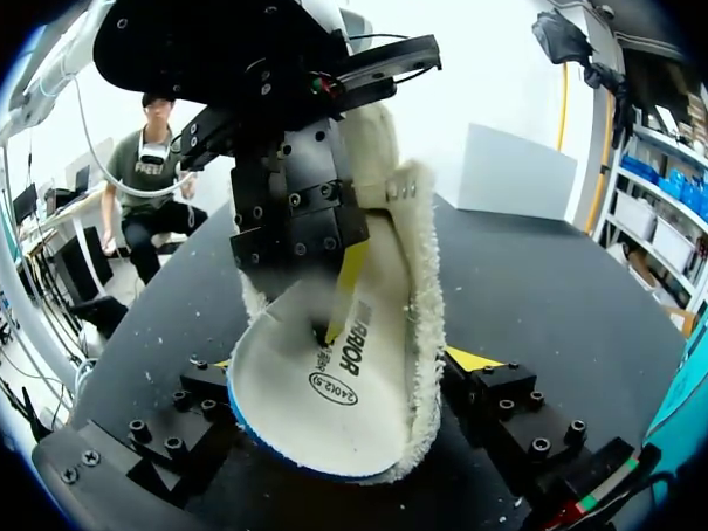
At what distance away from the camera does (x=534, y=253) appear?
0.254 m

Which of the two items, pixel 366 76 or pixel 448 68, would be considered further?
pixel 448 68

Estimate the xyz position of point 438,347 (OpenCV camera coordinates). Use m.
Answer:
(0.032, 0.031, 0.086)

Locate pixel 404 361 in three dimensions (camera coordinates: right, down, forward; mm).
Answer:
(20, 39, 93)

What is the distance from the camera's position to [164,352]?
12.3 cm

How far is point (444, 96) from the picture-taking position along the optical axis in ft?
3.635

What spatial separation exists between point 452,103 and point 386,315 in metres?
1.504

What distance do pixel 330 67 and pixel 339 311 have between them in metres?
0.096

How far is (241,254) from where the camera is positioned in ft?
0.318

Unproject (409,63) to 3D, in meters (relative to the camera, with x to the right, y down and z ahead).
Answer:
(0.019, -0.071, 0.064)

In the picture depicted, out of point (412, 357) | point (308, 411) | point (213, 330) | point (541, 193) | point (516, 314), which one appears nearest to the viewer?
point (308, 411)

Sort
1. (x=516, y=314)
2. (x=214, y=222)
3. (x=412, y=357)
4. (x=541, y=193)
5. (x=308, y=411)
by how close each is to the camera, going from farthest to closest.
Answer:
(x=541, y=193), (x=214, y=222), (x=516, y=314), (x=412, y=357), (x=308, y=411)

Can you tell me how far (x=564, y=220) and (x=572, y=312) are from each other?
0.371m

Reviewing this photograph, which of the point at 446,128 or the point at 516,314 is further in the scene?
the point at 446,128

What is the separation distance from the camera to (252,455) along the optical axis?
8.2 cm

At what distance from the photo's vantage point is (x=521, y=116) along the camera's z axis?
1089 mm

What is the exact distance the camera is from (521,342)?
141mm

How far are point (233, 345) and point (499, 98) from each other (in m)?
1.702

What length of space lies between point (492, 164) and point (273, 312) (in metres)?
0.381

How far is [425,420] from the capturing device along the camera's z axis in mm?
66

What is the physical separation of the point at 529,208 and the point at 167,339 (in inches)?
21.10

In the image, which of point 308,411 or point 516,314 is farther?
point 516,314

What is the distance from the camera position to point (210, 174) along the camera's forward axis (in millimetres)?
1300
